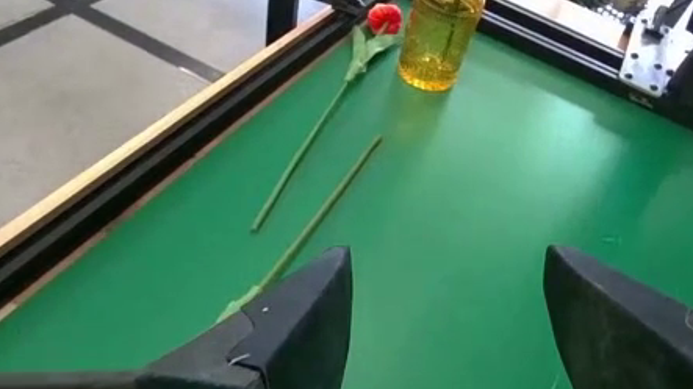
I want to know how far the red tulip at x=384, y=19 is from the camera. (in meters) Reply in plain English. The red tulip at x=384, y=19 is at a depth of 0.520 m.
Distance from the surface at x=257, y=261 to the red tulip at x=384, y=19 in meters? Reply in plain English. The vector from the red tulip at x=384, y=19 to the surface at x=257, y=261 has a length of 0.302 m.
does the surface at x=369, y=103 exceed 0.98 m in distance from the camera no
From this vantage point, how far off is the surface at x=257, y=261 in meters? Reply in plain English. The surface at x=257, y=261 lies at roughly 0.344 m from the camera.
Figure out whether the surface at x=188, y=217 or the surface at x=174, y=3 is nearer the camera. Reply in plain English. Comparing the surface at x=174, y=3 and the surface at x=188, y=217, the smaller distance from the camera belongs to the surface at x=188, y=217.
Estimate the camera's range to the surface at x=498, y=147. (in meters) Reply in plain English. Along the camera's viewing axis, the surface at x=498, y=147 is 0.454 m out.
Find the depth of the surface at x=585, y=199. (in meters) Reply in plain English. The surface at x=585, y=199 is at a depth of 0.428 m.
What's the distance from my viewpoint to the surface at x=651, y=250 in meters? Reply in plain English. The distance from the camera to the surface at x=651, y=250 is 0.398 m.
